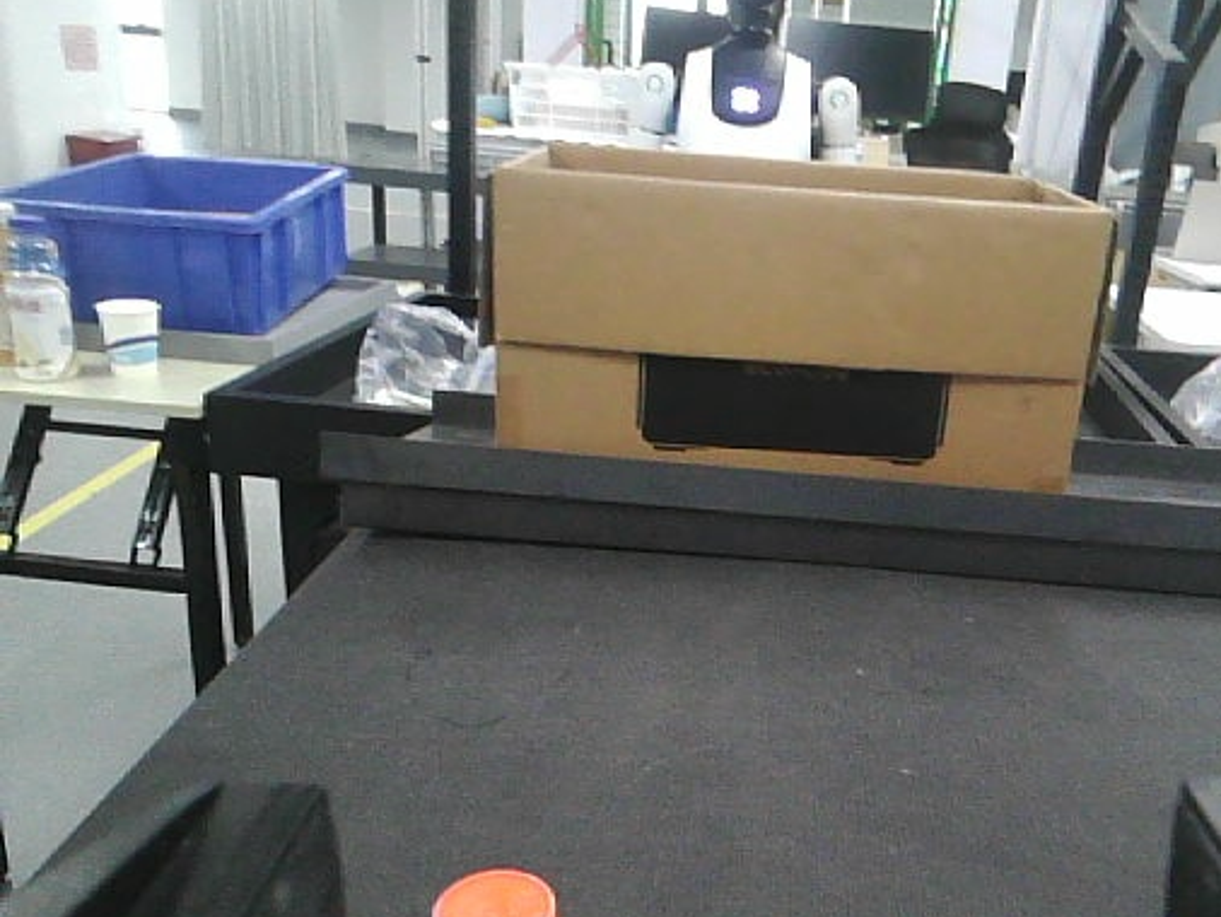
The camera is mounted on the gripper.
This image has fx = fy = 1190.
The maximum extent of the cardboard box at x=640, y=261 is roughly 45.3 centimetres.
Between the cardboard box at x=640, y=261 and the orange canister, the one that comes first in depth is the orange canister.
